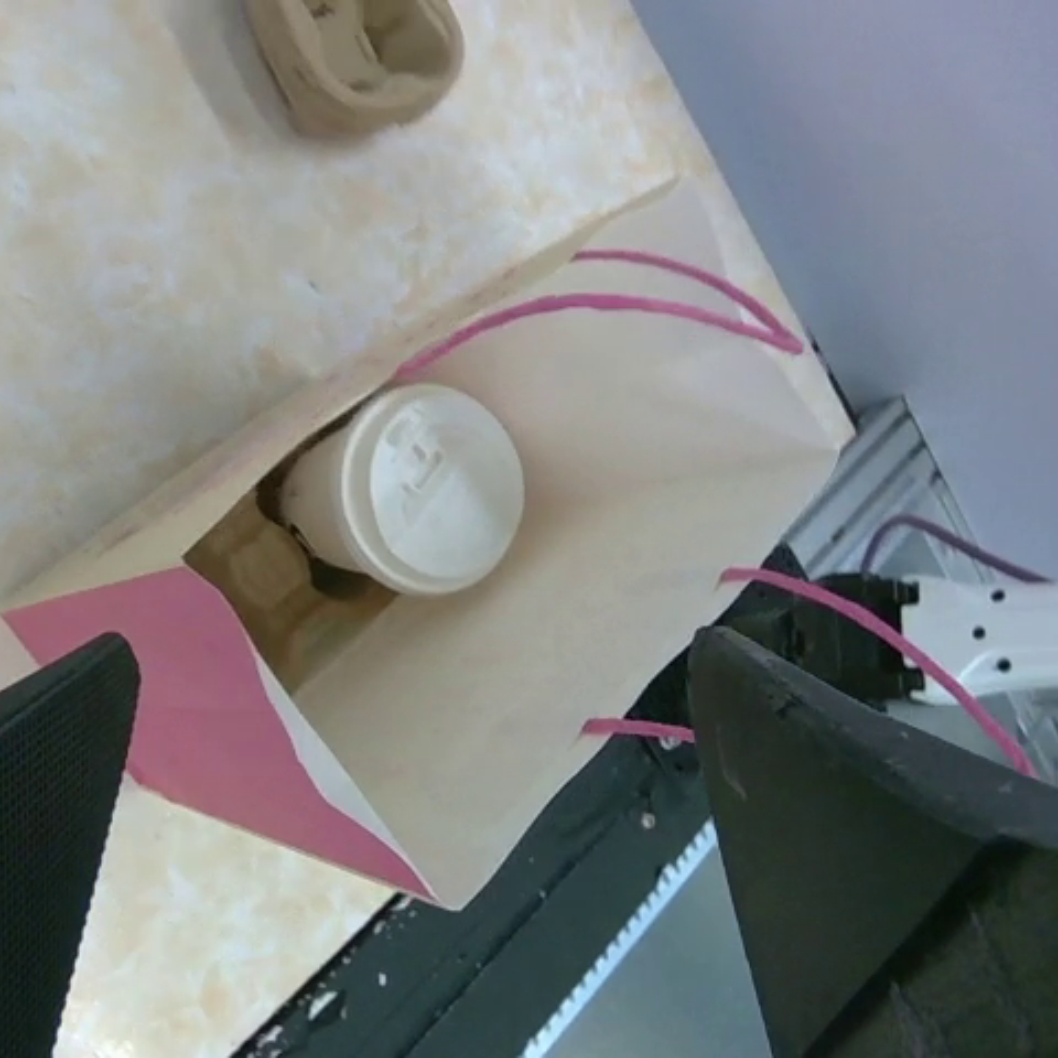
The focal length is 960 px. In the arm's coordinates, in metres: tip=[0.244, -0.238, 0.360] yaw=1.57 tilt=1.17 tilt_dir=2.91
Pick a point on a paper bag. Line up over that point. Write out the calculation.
Paper bag: at (360, 715)
Spot straight below the gripper: (231, 689)
Gap right in the image ≈ 0.100 m
Gap up in the image ≈ 0.002 m
Image right, in the arm's axes = (cos(yaw), sin(yaw)) = (cos(1.57), sin(1.57)) = (0.001, 1.000)
Image up, in the arm's axes = (-sin(yaw), cos(yaw)) = (-1.000, 0.001)
Move = gap right · image right + gap up · image up = 0.100 · (0.001, 1.000) + 0.002 · (-1.000, 0.001) = (-0.002, 0.100) m
New position = tip + move = (0.244, -0.238) + (-0.002, 0.100) = (0.242, -0.138) m
Length of the move = √((-0.002)² + 0.100²) = 0.100 m
Lined up before the move (within 0.02 m)? 0.100 ≥ 0.02, so no
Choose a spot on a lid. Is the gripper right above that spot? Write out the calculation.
Lid: at (433, 483)
Spot straight below the gripper: (231, 689)
Gap right in the image ≈ 0.120 m
Gap up in the image ≈ 0.097 m
Image right, in the arm's axes = (cos(yaw), sin(yaw)) = (cos(1.57), sin(1.57)) = (0.001, 1.000)
Image up, in the arm's axes = (-sin(yaw), cos(yaw)) = (-1.000, 0.001)
Move = gap right · image right + gap up · image up = 0.120 · (0.001, 1.000) + 0.097 · (-1.000, 0.001) = (-0.097, 0.120) m
New position = tip + move = (0.244, -0.238) + (-0.097, 0.120) = (0.147, -0.118) m
Length of the move = √((-0.097)² + 0.120²) = 0.154 m
Lined up (within 0.02 m)? 0.154 ≥ 0.02, so no
